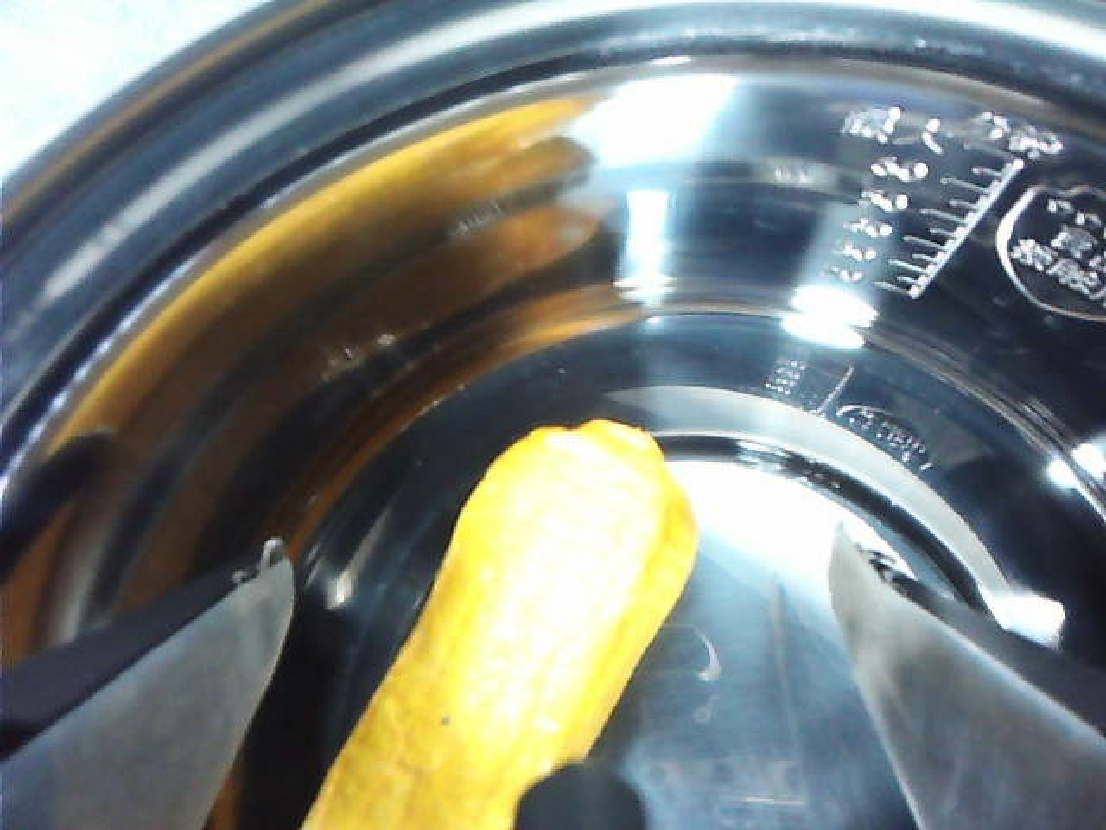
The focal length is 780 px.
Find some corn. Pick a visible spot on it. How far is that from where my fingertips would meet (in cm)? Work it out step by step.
Where the fingertips would meet: at (566, 562), depth ≈ 13.4 cm
Corn: at (529, 640), depth ≈ 12.6 cm
Forward = object depth - fingertip depth = 12.6 - 13.4 = -0.8 cm
Right of the fingertips ≈ -0.6 cm
Down from the fingertips ≈ 1.1 cm
Total distance = sqrt(forward^2 + right^2 + down^2) = sqrt((-0.8)^2 + (-0.6)^2 + 1.1^2) = 1.5 cm
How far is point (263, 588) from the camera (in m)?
0.11
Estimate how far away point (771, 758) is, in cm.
17.8
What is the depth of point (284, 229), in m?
0.12
